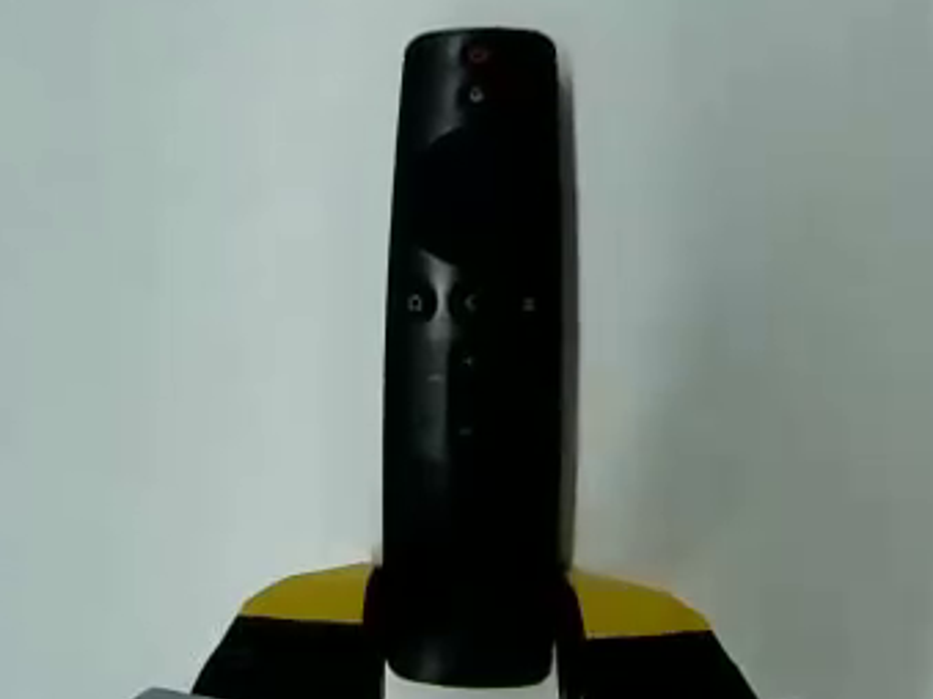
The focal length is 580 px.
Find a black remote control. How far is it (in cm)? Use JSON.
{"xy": [466, 593], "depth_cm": 10.0}
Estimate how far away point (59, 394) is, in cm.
13.5
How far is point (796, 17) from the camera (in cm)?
14.4
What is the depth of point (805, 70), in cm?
14.1
